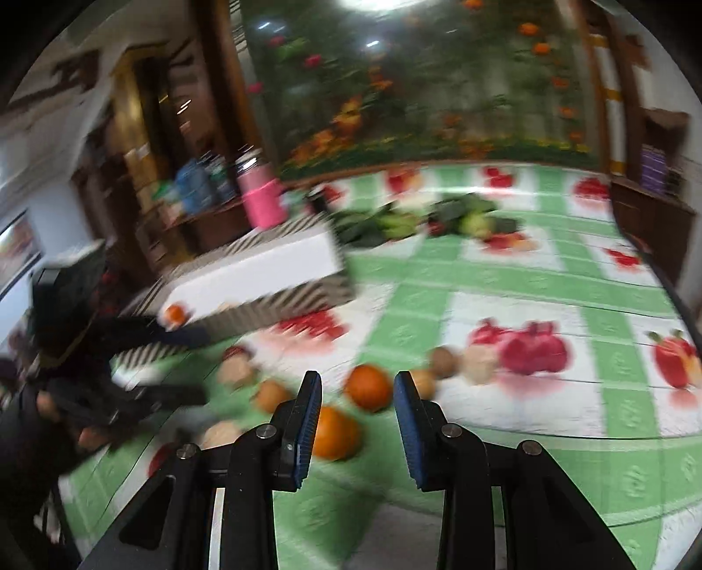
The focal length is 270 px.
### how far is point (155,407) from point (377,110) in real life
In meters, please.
1.353 meters.

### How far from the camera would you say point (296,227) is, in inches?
17.2 inches.

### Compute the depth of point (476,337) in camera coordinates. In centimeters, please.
20.2 centimeters.

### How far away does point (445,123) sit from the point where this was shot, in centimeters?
96.3 centimeters.

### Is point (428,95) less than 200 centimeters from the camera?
Yes.

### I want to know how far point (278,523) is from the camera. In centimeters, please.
11.7 centimeters.

